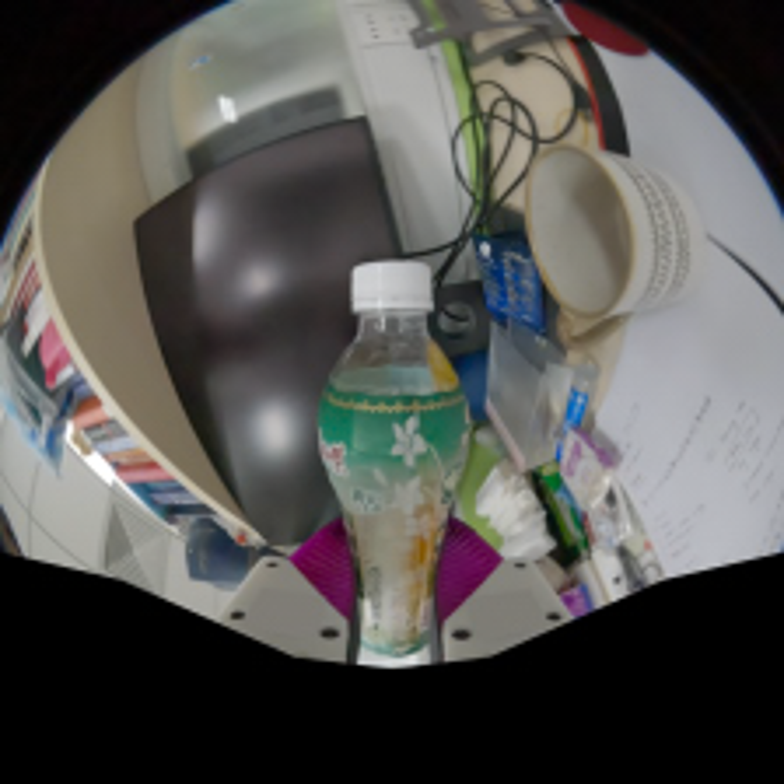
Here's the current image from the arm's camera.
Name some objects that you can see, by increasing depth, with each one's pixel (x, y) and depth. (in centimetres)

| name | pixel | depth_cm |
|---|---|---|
| blue packet | [512, 285] | 29.9 |
| green snack packet | [565, 519] | 31.8 |
| white crumpled tissue | [505, 502] | 36.6 |
| book | [176, 498] | 46.5 |

